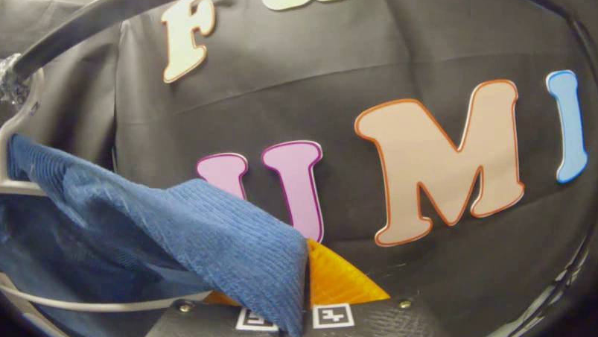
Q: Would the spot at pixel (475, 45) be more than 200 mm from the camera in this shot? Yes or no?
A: Yes
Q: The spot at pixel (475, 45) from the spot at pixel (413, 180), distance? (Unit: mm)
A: About 355 mm
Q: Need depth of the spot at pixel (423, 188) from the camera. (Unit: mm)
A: About 392 mm
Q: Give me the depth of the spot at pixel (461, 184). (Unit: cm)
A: About 37.5 cm
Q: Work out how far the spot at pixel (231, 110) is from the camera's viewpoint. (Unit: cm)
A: About 48.3 cm
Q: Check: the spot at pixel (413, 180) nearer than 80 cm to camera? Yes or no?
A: Yes
